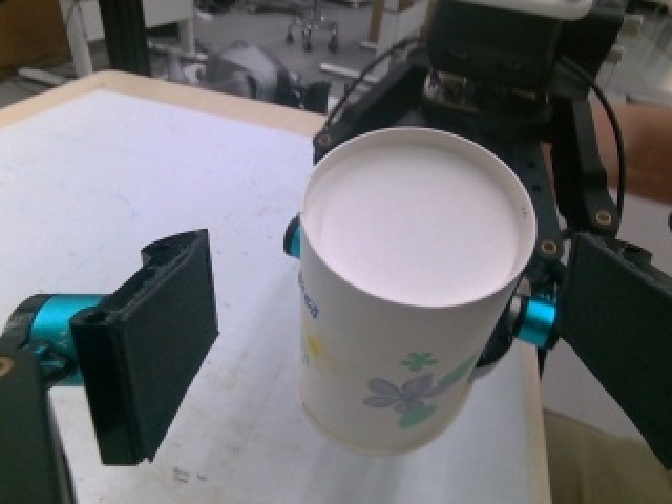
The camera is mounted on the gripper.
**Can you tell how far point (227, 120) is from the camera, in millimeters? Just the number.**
529

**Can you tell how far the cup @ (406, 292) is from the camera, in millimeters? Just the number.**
86

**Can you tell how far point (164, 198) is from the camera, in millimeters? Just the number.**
388

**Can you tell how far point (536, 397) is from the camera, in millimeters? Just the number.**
270

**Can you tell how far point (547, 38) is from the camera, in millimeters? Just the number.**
137

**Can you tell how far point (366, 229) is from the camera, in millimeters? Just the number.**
97

